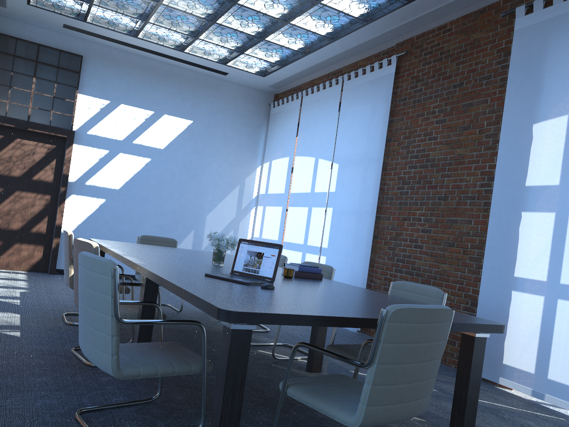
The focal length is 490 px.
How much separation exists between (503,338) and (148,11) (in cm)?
613

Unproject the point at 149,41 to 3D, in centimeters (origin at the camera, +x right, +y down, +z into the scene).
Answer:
(-221, -312, 805)

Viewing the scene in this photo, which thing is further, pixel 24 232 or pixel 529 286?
pixel 24 232

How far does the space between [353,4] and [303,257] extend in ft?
12.8

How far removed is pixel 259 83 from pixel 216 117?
1.04 meters

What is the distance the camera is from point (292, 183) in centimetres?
877

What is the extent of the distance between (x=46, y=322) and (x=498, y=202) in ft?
15.2

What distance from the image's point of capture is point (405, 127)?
642cm

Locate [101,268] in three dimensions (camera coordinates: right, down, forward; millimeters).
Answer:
(-889, 173, 2391)

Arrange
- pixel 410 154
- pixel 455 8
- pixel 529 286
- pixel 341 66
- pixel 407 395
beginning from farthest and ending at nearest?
pixel 341 66, pixel 410 154, pixel 455 8, pixel 529 286, pixel 407 395

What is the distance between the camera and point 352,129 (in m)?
7.34

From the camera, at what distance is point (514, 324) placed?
462cm

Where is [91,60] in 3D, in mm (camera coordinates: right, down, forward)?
(-3292, -2936, 8396)

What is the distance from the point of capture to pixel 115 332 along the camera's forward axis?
7.75ft

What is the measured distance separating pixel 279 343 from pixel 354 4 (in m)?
4.06

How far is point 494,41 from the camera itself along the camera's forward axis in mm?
5334

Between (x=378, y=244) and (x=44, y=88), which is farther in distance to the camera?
(x=44, y=88)

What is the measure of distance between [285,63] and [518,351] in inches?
228

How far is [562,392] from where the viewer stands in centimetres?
416

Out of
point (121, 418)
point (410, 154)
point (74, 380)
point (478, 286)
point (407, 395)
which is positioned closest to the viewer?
point (407, 395)

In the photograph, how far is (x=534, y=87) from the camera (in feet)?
15.6

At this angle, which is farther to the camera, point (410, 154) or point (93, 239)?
point (410, 154)

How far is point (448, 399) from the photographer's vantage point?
4.06 metres
